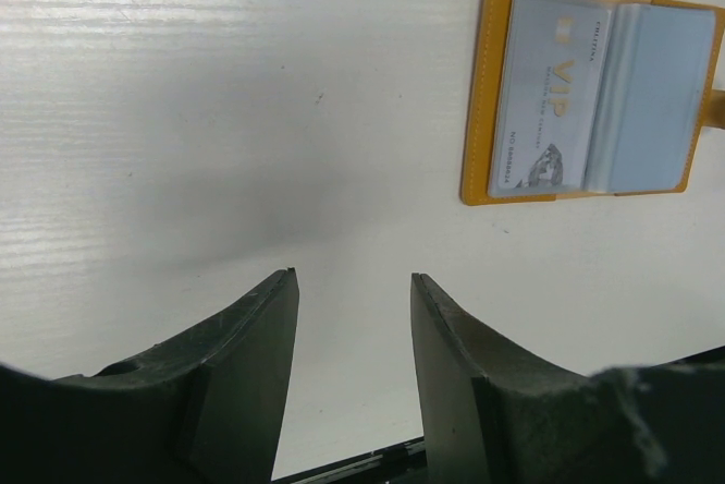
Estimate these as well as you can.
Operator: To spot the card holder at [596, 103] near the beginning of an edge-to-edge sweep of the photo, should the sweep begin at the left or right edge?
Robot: Right.
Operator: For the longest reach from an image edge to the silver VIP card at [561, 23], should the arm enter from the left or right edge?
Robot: Left.
